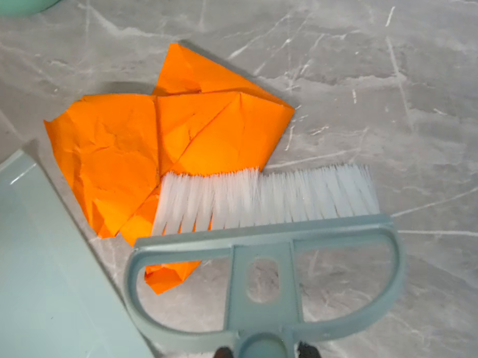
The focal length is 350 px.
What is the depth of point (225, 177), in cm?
16.8
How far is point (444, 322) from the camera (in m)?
0.165
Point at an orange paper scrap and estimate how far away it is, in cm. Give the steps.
Location: (168, 134)
Endpoints: (73, 191), (253, 84)
Size in the image = sqrt((253 - 73)^2 + (191 - 84)^2) = 209 px
True size: about 10.4 cm
Distance = focal length * true size / size in the image = 350 * 10.4 / 209 = 17.4 cm
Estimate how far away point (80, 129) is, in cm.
17.6
